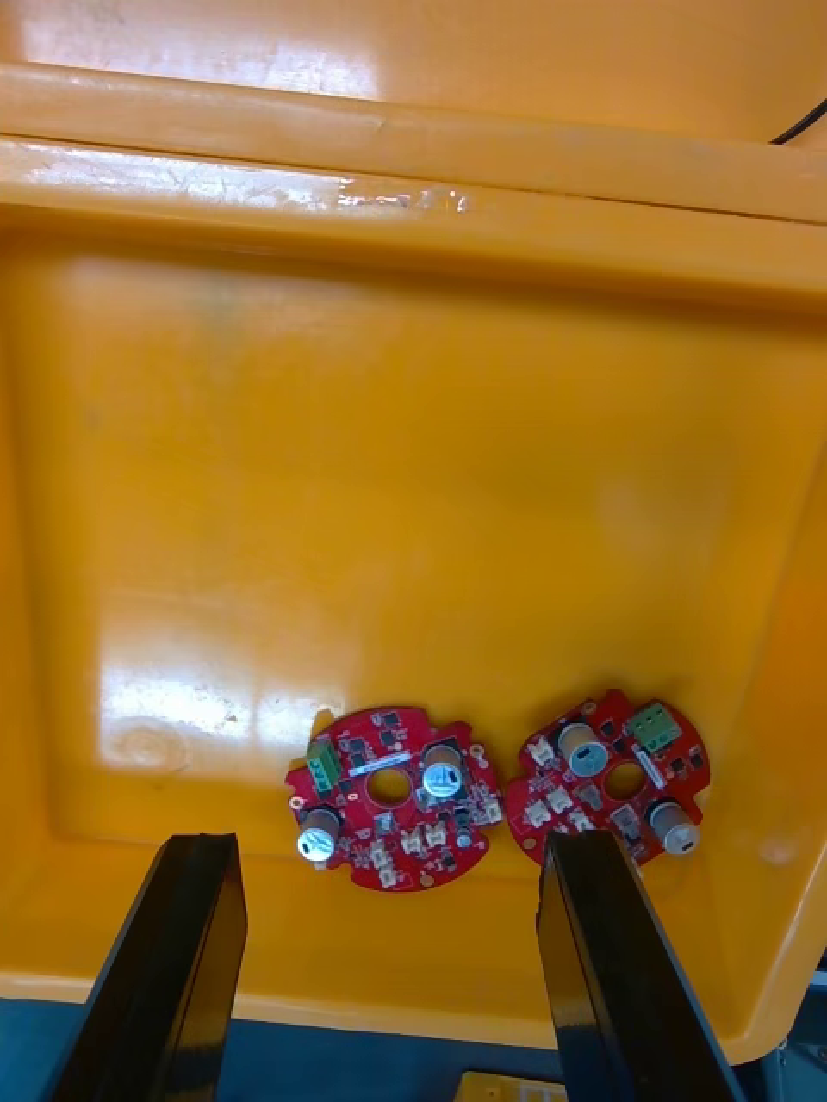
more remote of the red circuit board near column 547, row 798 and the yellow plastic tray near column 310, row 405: The red circuit board
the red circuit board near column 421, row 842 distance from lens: 29.8 cm
